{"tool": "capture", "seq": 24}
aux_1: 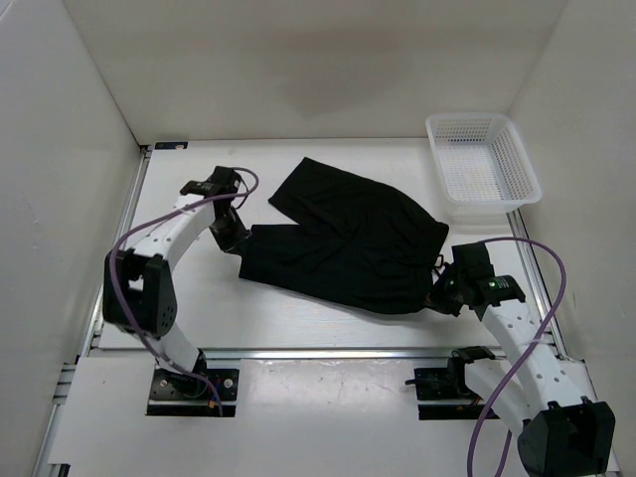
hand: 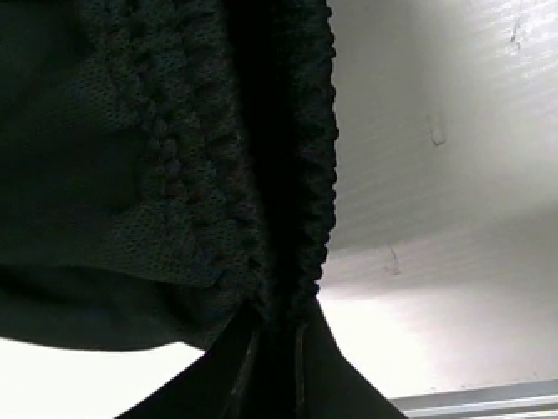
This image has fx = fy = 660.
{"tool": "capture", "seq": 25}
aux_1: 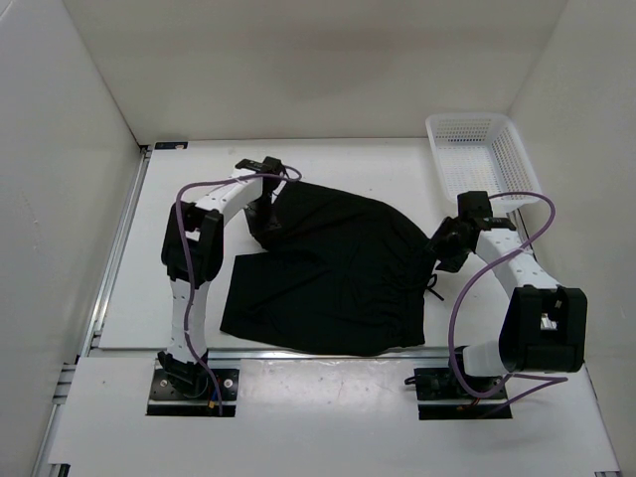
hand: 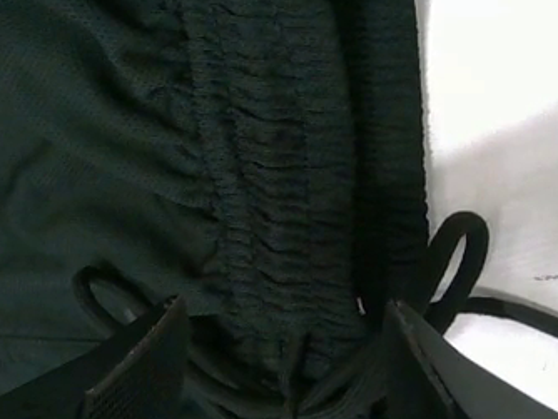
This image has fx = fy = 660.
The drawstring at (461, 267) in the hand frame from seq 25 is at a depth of 19.4 cm.
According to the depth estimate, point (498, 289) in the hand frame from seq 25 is 19.9 cm from the camera.
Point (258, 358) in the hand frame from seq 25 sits 22.3 cm from the camera.
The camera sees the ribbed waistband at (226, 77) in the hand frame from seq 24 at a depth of 15.4 cm.
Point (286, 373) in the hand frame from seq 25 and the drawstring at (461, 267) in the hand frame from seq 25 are 6.6 cm apart.
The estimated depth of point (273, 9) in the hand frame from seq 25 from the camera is 16.0 cm.
